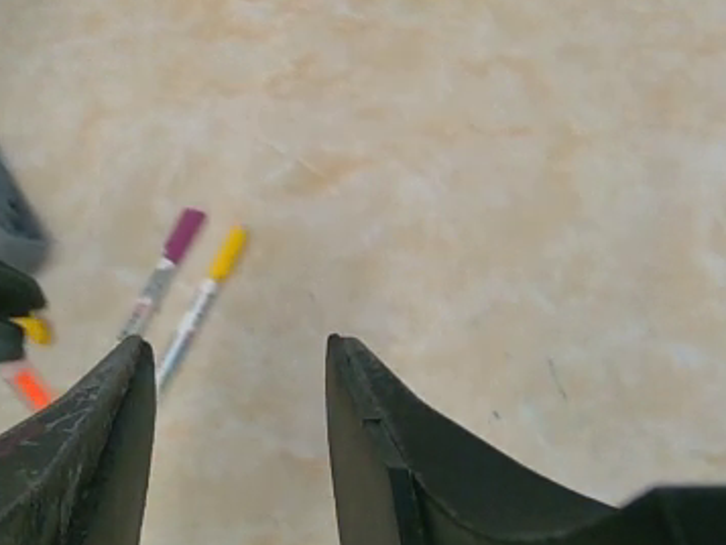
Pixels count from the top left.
Distance between point column 88, row 482 and point column 566, row 88 please
Measure in centimetres. No need to be exact. Tell me briefly. -> That's roughly 51 cm.
Can you tell if point column 432, row 49 is closer to the camera than point column 92, row 442? Yes or no? -> No.
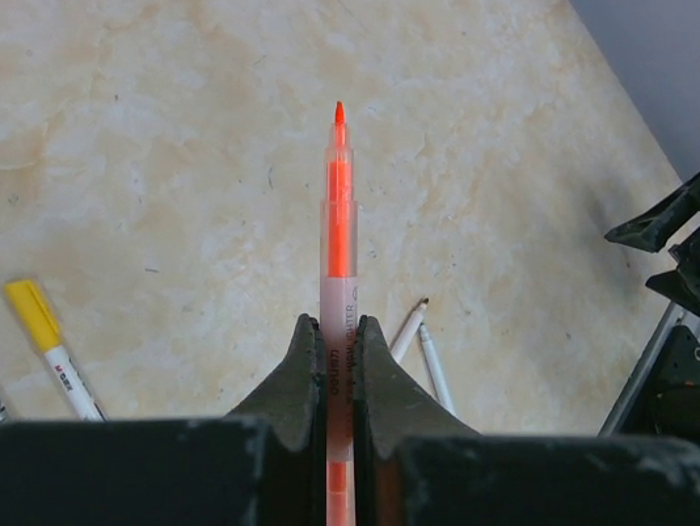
Distance between point column 17, row 521 and point column 426, row 70 please
Measure in centimetres. No need to be exact. Tell me briefly. -> That's roughly 46 cm.
Can you tell if point column 616, row 384 is closer to the camera than point column 311, row 70? Yes or no? -> No.
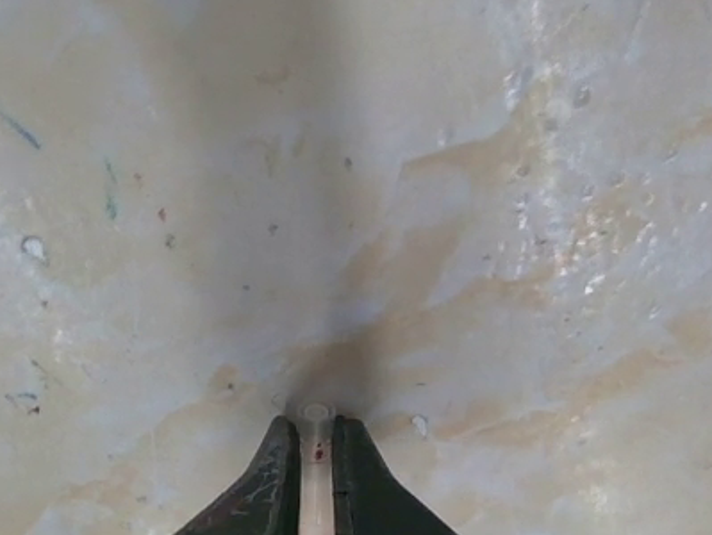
Distance between point column 6, row 225 and point column 529, row 343 please
Measure in centimetres. No need to be exact. Tell me briefly. -> That's roughly 10 cm.
Can you tell if point column 215, row 218 is closer to the camera than point column 521, row 416? Yes or no? -> Yes.
